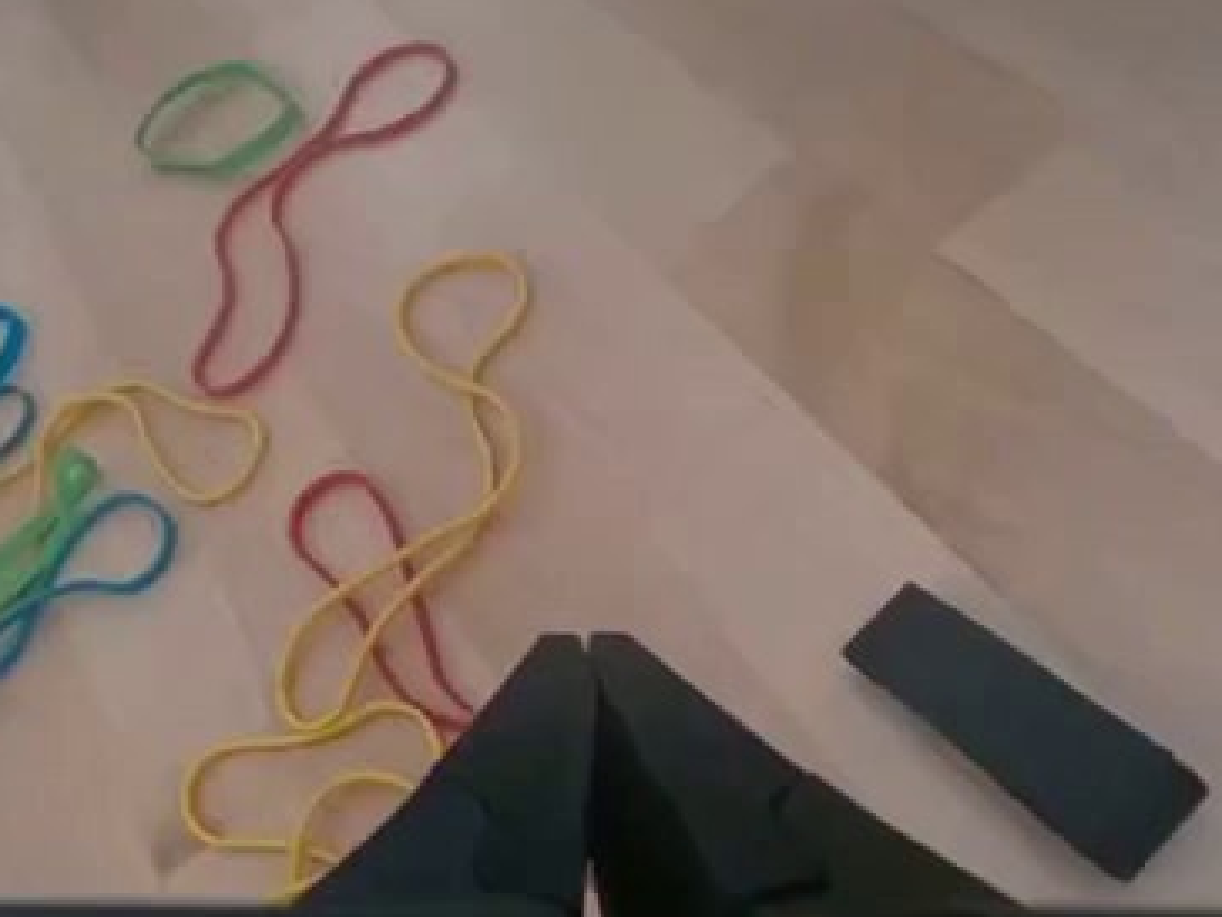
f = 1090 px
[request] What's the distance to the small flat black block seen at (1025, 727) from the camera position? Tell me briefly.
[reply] It's 7.4 inches away.
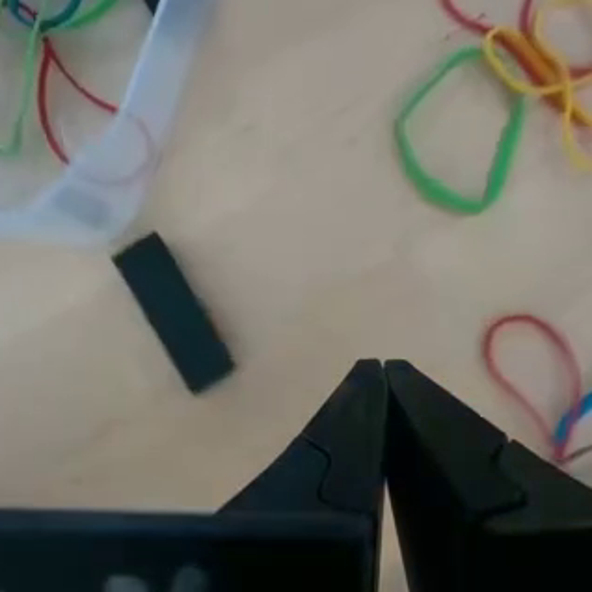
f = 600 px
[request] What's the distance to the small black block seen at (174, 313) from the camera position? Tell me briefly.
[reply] It's 8.5 inches away.
